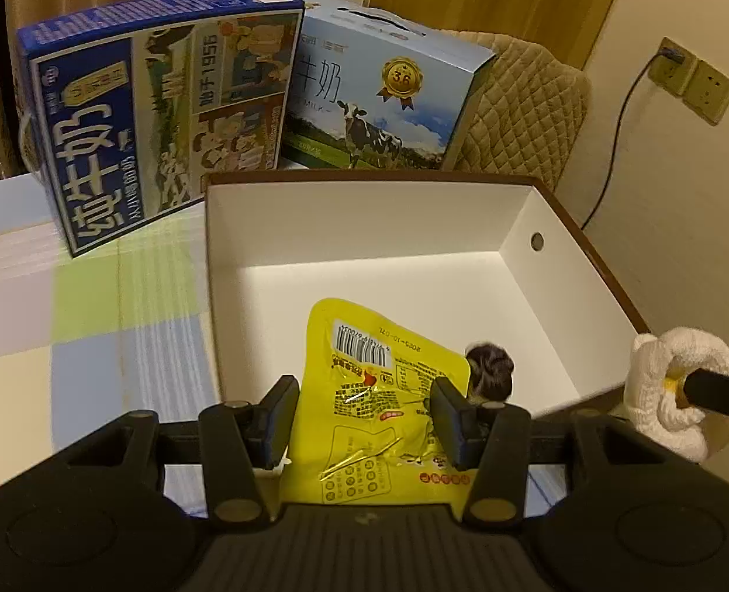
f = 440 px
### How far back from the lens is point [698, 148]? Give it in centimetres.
The depth is 56.7cm.

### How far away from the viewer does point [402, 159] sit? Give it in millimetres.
492mm from the camera.

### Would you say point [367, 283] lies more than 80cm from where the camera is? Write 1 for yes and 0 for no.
0

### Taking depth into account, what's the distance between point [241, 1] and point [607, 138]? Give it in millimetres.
Looks like 728mm.

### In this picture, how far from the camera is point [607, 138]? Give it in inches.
Maybe 29.0in.

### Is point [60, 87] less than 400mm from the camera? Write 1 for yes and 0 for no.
1

